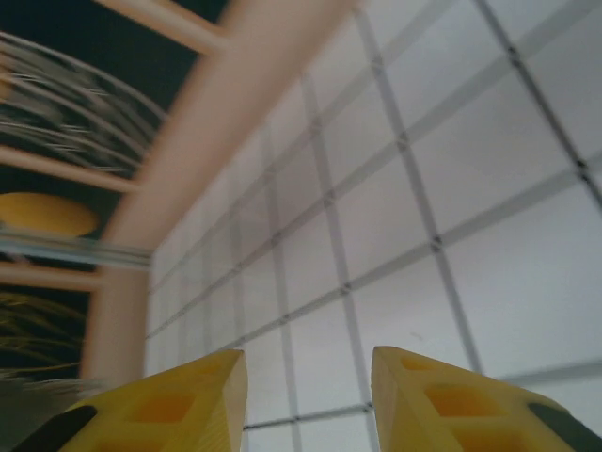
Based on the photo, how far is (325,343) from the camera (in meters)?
0.350

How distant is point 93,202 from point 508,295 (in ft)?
2.404

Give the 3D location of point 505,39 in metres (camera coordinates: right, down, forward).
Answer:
(0.148, -0.138, 0.266)

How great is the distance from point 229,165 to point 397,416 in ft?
1.926

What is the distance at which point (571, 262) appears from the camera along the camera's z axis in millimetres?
206

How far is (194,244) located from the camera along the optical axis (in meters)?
0.682

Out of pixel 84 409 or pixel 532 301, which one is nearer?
pixel 84 409

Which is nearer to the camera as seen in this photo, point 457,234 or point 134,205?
point 457,234

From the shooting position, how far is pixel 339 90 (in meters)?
0.416

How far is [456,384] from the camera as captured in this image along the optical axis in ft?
0.230

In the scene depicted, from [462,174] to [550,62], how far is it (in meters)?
0.087

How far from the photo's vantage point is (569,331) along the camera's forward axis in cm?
20.0

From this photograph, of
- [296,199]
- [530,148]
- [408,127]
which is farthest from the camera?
[296,199]

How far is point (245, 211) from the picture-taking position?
0.541 metres

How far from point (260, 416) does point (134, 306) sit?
0.567m

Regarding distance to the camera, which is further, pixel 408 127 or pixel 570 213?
pixel 408 127

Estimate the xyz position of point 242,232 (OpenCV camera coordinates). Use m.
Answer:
(-0.084, 0.003, 0.536)

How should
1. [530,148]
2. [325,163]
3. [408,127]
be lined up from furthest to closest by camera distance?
[325,163] > [408,127] > [530,148]

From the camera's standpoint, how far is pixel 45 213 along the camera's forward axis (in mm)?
734

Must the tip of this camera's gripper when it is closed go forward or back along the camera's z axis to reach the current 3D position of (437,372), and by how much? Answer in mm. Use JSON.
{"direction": "back", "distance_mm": 18}

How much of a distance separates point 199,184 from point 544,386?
0.615 m

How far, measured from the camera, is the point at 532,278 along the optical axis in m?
0.220

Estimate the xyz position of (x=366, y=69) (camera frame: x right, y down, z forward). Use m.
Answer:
(0.068, -0.167, 0.386)

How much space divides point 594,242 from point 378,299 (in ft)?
0.507

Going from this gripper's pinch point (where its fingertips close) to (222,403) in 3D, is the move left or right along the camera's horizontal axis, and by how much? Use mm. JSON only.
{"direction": "left", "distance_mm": 17}

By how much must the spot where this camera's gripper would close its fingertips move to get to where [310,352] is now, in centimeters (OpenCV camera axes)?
(0.8, 8.6, 27.2)

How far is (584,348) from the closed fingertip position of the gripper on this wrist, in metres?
0.180
